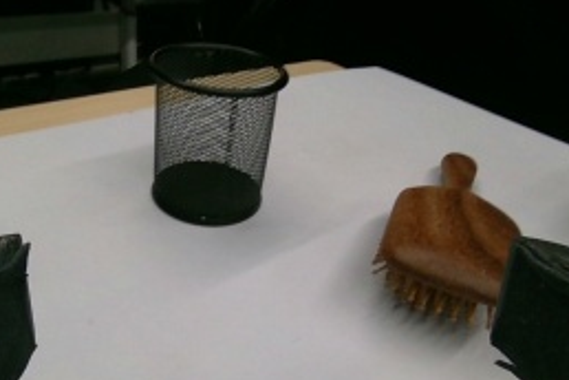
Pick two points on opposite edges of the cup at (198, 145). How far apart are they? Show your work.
Real size ≈ 12.8 cm
Endpoints: (184, 220), (219, 44)
Size in the image = √((219 - 184)² + (220 - 44)²) = 179 px
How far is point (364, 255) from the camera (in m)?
0.332
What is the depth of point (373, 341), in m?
0.270
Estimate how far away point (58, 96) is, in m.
2.025
